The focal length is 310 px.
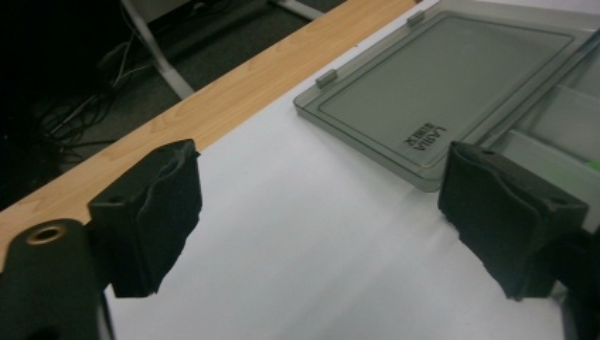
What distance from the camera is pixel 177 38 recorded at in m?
1.745

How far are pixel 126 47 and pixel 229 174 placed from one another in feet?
5.860

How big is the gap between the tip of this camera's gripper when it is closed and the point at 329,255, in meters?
0.097

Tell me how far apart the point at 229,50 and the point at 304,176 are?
1552 millimetres

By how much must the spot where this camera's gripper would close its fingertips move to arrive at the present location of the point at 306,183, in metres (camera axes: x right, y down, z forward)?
(0.000, 0.014, 0.111)

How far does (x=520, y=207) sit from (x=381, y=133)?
0.156 metres

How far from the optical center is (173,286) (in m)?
0.189

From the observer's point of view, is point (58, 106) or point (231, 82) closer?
point (231, 82)

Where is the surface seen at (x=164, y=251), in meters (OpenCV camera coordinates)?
(-0.034, 0.021, 0.078)

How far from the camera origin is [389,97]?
0.815ft

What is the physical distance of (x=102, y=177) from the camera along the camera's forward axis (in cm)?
28.0

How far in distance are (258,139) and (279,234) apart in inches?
3.42

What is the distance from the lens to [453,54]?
0.886 ft

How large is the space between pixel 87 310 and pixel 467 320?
16.8cm

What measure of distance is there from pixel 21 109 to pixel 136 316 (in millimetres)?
1787

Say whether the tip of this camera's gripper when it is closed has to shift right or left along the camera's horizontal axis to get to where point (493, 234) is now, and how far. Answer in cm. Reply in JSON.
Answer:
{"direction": "right", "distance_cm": 4.7}

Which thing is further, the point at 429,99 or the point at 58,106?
the point at 58,106

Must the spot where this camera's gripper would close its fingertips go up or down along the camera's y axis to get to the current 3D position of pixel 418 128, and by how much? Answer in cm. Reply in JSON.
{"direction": "up", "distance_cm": 2.6}

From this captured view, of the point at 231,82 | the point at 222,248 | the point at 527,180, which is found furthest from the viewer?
the point at 231,82

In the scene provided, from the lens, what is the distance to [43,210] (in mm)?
268

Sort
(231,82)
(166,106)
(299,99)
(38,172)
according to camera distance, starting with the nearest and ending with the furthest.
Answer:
(299,99) → (231,82) → (38,172) → (166,106)

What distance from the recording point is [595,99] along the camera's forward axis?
0.169 meters

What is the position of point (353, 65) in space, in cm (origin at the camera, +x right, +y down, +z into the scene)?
(4.9, -9.5, 28.1)

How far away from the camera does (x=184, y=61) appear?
5.238ft

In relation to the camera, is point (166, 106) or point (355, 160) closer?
point (355, 160)

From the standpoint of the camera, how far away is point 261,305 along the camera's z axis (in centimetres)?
17.5

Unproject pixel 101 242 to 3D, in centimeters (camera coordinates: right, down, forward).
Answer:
(-4.4, 1.6, 6.7)
